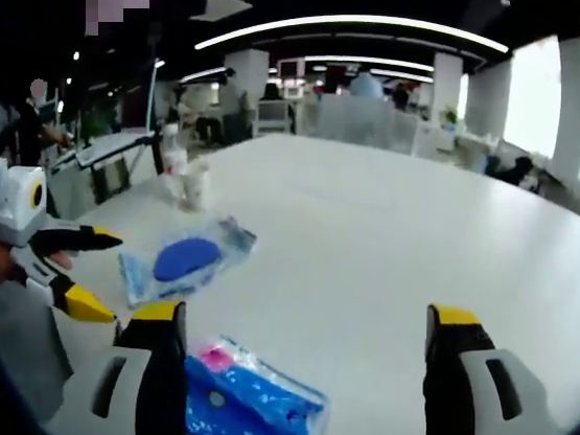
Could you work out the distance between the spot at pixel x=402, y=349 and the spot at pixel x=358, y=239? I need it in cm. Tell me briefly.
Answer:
I get 20.4 cm.
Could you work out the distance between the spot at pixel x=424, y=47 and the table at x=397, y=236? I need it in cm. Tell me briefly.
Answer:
I get 579.6 cm.
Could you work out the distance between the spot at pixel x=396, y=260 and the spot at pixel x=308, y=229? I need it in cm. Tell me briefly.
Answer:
I get 15.9 cm.
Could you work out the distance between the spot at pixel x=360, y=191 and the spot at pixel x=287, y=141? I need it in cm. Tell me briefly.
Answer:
I get 58.6 cm.
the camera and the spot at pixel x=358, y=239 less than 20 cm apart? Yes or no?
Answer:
No.
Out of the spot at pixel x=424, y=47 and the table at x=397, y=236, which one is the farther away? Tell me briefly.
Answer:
The spot at pixel x=424, y=47.
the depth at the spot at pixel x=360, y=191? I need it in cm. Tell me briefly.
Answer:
It's about 52.3 cm away.
